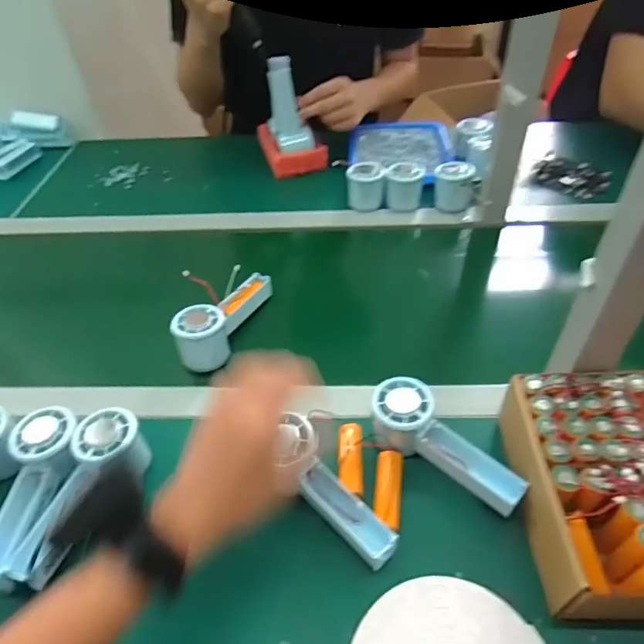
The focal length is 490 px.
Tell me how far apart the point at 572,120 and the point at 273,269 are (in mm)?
710

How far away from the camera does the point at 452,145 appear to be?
875 mm

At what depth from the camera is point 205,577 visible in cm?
40.5

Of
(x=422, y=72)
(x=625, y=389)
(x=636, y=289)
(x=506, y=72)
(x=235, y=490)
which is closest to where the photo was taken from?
(x=235, y=490)

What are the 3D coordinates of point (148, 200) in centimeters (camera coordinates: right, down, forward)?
(-30.8, -21.6, 86.4)

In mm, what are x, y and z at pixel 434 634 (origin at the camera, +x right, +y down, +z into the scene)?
(81, 226, 352)

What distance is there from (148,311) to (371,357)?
540mm

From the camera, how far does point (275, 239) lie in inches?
41.39

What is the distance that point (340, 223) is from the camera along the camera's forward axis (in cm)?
79.0

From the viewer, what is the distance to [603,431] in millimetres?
404

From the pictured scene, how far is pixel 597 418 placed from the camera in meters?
0.41

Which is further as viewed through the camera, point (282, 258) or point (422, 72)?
point (422, 72)

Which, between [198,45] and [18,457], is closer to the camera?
[18,457]

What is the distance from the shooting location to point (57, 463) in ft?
1.47

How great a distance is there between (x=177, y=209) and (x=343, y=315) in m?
0.47

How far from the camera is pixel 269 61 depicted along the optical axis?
0.83m

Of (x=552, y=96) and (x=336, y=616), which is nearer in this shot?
(x=336, y=616)

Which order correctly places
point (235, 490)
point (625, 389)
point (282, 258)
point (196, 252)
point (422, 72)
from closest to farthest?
point (235, 490), point (625, 389), point (196, 252), point (282, 258), point (422, 72)

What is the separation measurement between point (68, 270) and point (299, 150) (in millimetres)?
469

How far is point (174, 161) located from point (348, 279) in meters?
0.45

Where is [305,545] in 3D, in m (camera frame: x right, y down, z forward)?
(-0.014, 0.188, 0.410)

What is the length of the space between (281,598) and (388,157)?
714 mm

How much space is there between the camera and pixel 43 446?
17.61 inches
